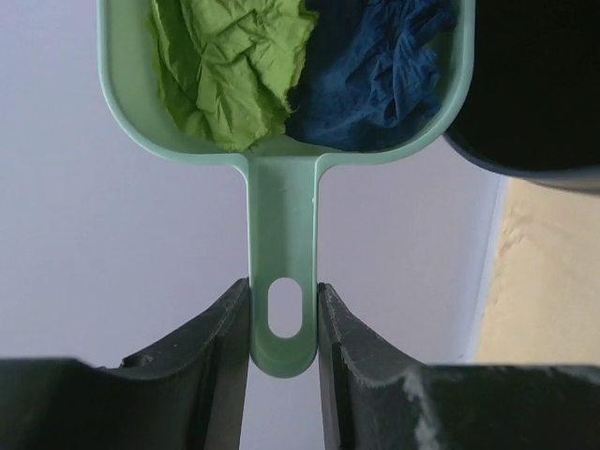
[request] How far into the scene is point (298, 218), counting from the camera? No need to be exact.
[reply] Looks like 14 centimetres.
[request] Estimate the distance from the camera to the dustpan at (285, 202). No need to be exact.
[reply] That's 14 centimetres.
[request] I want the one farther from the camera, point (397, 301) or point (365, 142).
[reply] Farther: point (397, 301)
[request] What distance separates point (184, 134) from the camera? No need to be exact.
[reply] Estimated at 16 centimetres.
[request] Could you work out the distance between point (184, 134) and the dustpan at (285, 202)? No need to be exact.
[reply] They're about 6 centimetres apart.
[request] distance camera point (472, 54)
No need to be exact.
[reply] Roughly 13 centimetres from the viewpoint.
